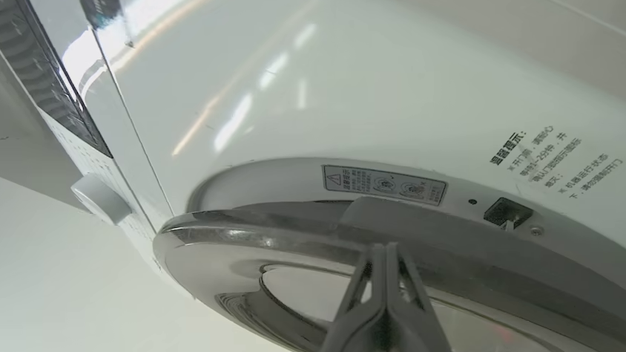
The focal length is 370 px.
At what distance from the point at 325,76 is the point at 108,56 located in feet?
0.43

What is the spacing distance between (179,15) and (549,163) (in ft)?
0.51

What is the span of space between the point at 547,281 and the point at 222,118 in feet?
0.54

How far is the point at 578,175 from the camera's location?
0.12 meters

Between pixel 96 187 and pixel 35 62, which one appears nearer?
pixel 35 62

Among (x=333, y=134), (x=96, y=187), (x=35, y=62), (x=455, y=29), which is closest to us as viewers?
(x=455, y=29)

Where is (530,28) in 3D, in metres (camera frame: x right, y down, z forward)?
(0.059, -0.041, 0.097)

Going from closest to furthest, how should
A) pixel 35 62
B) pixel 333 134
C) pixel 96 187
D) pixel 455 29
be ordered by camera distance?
pixel 455 29, pixel 333 134, pixel 35 62, pixel 96 187

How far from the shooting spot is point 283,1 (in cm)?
13.7

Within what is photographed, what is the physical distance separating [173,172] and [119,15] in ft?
0.38

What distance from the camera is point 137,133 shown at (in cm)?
26.1

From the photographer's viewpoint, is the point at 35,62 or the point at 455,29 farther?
the point at 35,62

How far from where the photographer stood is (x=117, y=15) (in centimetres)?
18.6

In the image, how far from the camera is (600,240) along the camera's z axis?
0.13 metres

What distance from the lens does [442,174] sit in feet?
0.47

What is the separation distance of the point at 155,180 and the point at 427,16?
25.0cm

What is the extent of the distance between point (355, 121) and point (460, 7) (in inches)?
2.17

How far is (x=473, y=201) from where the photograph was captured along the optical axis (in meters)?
0.14

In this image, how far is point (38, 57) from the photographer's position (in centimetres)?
25.7

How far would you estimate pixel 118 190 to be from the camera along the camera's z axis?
0.37 meters

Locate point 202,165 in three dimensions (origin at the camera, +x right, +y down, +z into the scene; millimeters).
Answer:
(-68, -5, 245)

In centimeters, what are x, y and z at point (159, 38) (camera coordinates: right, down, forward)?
(-6.7, -6.0, 18.2)
